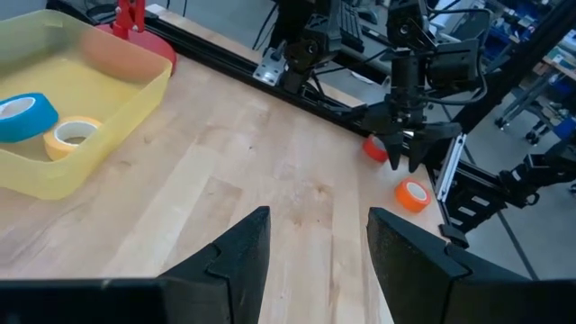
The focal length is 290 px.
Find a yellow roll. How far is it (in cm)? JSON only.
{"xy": [75, 127], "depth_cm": 34.1}
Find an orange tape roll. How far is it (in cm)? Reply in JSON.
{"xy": [412, 196], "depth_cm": 52.2}
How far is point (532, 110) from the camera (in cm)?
382.1
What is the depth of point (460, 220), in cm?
75.4
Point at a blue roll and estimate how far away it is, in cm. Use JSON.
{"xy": [29, 113], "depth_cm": 30.3}
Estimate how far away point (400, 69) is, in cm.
49.1
